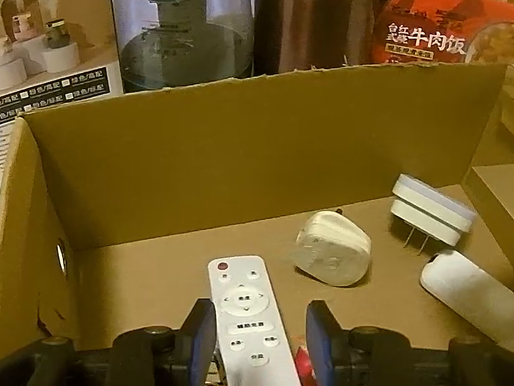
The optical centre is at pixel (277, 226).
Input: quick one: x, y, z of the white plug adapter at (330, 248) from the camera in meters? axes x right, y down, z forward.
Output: (0.044, 0.033, 0.291)
